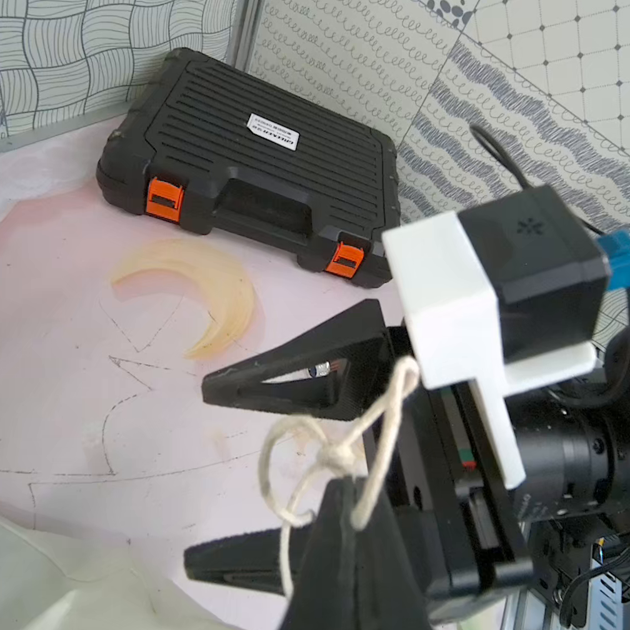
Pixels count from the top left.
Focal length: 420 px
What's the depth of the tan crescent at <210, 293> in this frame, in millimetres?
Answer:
487 millimetres
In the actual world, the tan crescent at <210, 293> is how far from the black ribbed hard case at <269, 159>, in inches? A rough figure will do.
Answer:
7 inches
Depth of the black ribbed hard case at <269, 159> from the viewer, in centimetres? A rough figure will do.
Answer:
55 centimetres
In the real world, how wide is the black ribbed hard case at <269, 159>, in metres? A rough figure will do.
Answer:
0.36 metres
